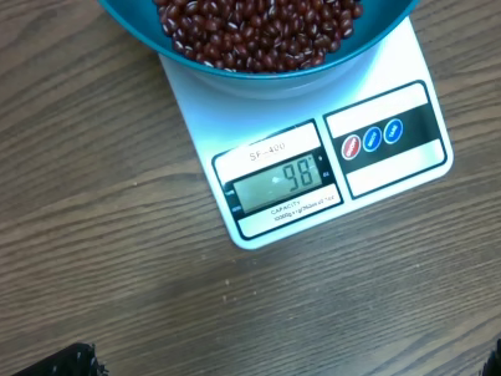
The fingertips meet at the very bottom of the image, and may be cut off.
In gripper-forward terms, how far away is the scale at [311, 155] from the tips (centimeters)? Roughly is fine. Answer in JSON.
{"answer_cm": 17}

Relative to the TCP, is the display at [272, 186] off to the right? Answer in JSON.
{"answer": false}

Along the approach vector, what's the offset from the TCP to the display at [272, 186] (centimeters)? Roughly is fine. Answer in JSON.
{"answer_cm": 17}

